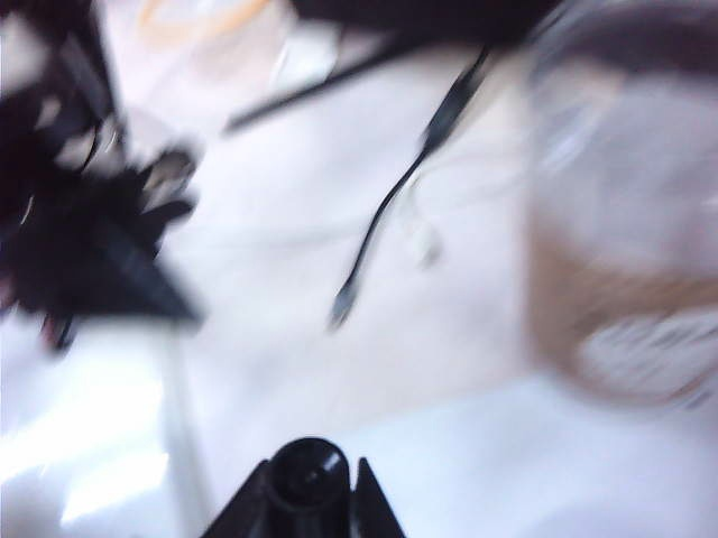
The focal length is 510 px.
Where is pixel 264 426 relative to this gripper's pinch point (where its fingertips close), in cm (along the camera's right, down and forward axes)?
(-5.5, 6.3, 22.5)

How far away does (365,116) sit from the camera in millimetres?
476

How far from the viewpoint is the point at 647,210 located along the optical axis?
0.148 meters

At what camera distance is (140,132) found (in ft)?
1.776

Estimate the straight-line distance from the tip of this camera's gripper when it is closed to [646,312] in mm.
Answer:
144

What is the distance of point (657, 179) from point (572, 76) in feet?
0.178

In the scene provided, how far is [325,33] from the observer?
565 mm

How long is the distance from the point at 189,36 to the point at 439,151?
1.056ft

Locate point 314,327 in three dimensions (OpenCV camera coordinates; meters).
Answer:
(-0.035, 0.042, 0.355)

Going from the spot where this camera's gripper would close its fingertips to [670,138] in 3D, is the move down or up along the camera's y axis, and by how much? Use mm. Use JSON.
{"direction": "up", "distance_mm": 70}

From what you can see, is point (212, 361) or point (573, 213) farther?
point (212, 361)

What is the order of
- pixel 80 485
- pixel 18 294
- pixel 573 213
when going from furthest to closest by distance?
1. pixel 80 485
2. pixel 18 294
3. pixel 573 213

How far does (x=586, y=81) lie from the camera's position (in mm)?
177

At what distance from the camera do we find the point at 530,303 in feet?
0.810

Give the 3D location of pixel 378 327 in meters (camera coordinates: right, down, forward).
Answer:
(0.009, 0.041, 0.343)

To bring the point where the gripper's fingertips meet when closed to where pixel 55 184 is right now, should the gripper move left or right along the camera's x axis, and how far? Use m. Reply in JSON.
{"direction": "left", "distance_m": 0.136}

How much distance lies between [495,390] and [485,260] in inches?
3.72

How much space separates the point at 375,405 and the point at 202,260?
0.638 feet

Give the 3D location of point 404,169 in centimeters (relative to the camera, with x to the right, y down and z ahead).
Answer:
(3.2, -8.1, 42.3)

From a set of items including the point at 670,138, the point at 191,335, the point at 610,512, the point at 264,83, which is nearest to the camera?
the point at 670,138

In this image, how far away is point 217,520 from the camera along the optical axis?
7.9 cm

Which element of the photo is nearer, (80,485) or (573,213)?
(573,213)

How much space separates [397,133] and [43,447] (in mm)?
360

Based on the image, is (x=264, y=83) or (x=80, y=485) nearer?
(x=80, y=485)

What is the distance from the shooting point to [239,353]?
0.356 metres

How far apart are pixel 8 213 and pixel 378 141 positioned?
29.4 cm

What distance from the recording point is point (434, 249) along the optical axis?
0.369m
